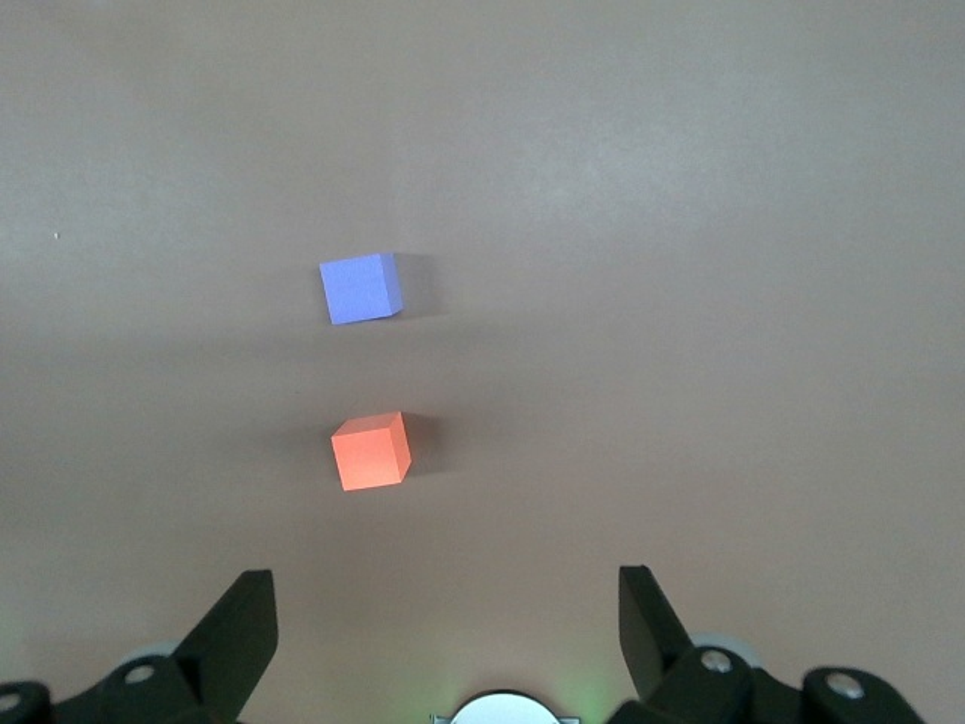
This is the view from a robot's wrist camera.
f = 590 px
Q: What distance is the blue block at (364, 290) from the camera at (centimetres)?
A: 55.8 centimetres
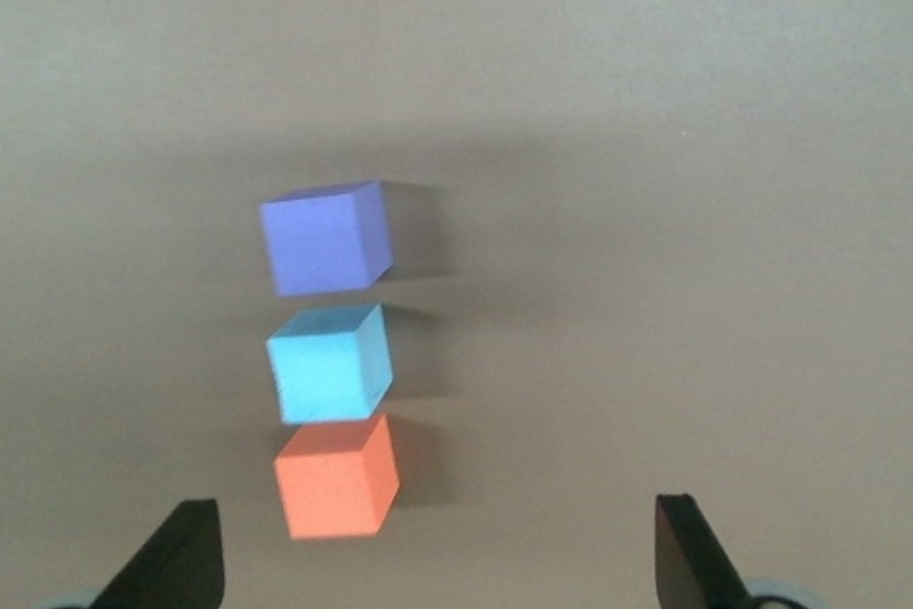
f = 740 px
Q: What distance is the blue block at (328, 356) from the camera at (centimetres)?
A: 46.8 centimetres
